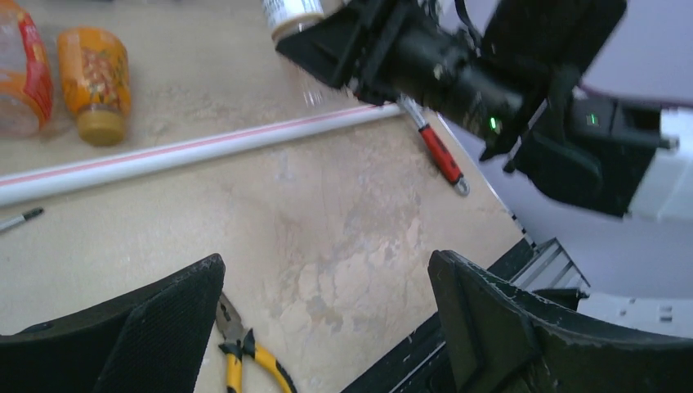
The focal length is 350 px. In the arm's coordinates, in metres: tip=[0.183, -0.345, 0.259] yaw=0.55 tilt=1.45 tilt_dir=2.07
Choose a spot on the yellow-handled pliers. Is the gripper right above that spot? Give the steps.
Yellow-handled pliers: pixel (239, 344)
Where the gripper would land: (238, 353)
Gap right in the picture ≈ -0.001 m
Gap up in the picture ≈ 0.009 m
Picture right, in the arm's axes = (cos(yaw), sin(yaw)) = (cos(0.55), sin(0.55)) = (0.853, 0.523)
Picture up, in the arm's axes = (-sin(yaw), cos(yaw)) = (-0.523, 0.853)
Move = gap right × picture right + gap up × picture up = -0.001 × (0.853, 0.523) + 0.009 × (-0.523, 0.853) = (-0.006, 0.007) m
New position = tip + move = (0.183, -0.345) + (-0.006, 0.007) = (0.177, -0.338) m
Length of the move = √((-0.006)² + 0.007²) = 0.009 m
Lined up (within 0.02 m)? 0.009 < 0.02, so yes
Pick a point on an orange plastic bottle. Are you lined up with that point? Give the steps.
Orange plastic bottle: pixel (92, 53)
Where the gripper would land: (238, 353)
Gap right in the picture ≈ -0.201 m
Gap up in the picture ≈ 0.252 m
Picture right, in the arm's axes = (cos(yaw), sin(yaw)) = (cos(0.55), sin(0.55)) = (0.853, 0.523)
Picture up, in the arm's axes = (-sin(yaw), cos(yaw)) = (-0.523, 0.853)
Move = gap right × picture right + gap up × picture up = -0.201 × (0.853, 0.523) + 0.252 × (-0.523, 0.853) = (-0.303, 0.110) m
New position = tip + move = (0.183, -0.345) + (-0.303, 0.110) = (-0.120, -0.235) m
Length of the move = √((-0.303)² + 0.110²) = 0.322 m
Lined up (within 0.02 m)? 0.322 ≥ 0.02, so no
